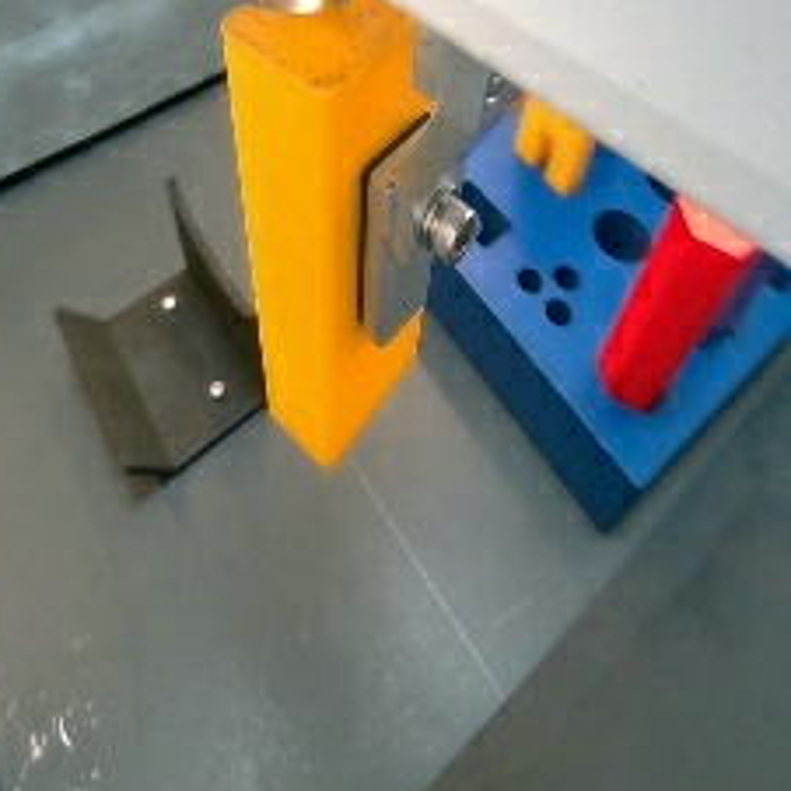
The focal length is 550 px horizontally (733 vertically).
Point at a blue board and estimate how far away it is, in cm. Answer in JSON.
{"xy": [533, 309], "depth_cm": 36.8}
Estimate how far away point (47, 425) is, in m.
0.39
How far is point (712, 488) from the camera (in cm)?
34.7
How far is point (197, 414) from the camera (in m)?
0.38
